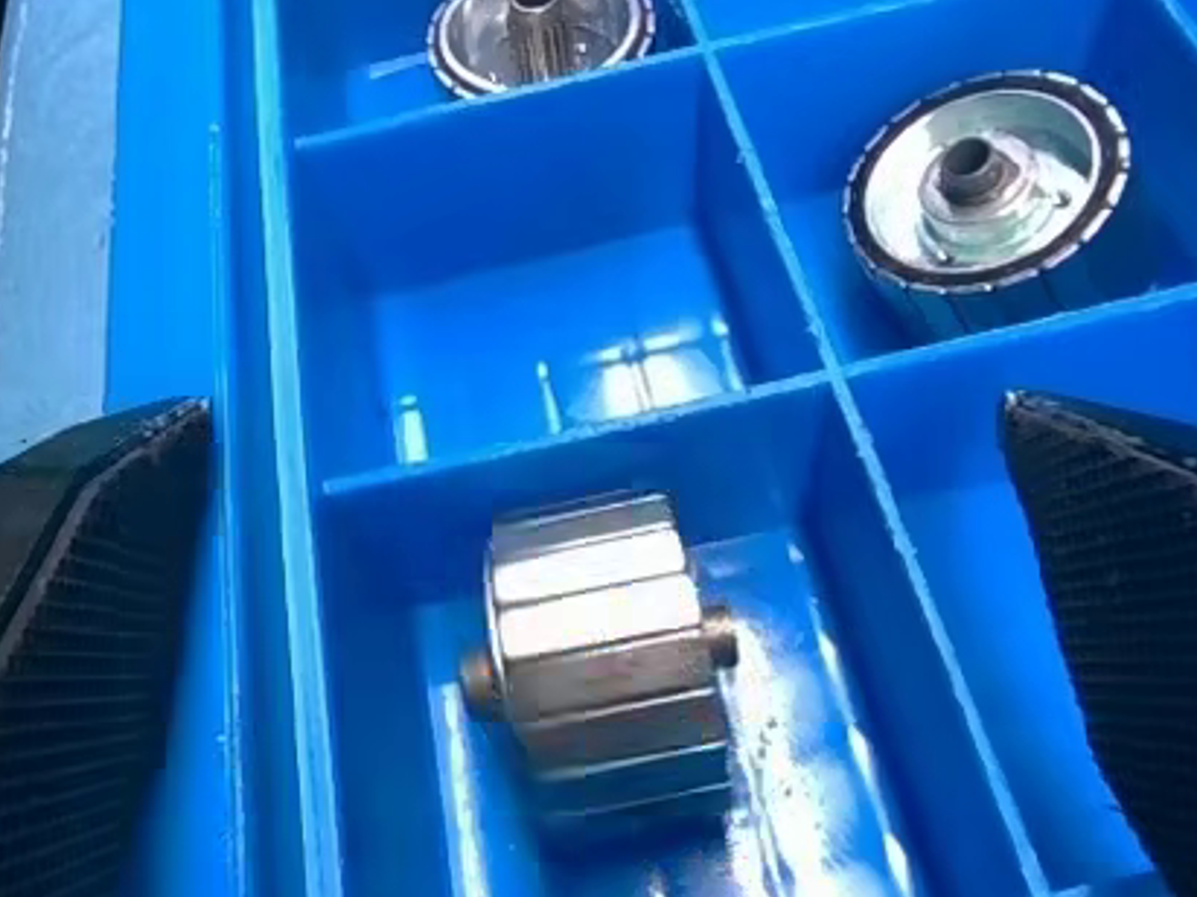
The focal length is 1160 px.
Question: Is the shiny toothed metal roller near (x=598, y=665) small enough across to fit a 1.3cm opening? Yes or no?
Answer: no

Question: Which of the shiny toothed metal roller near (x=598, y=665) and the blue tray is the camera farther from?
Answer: the blue tray

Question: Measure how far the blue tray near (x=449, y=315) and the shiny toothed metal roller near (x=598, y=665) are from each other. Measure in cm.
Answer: 7cm

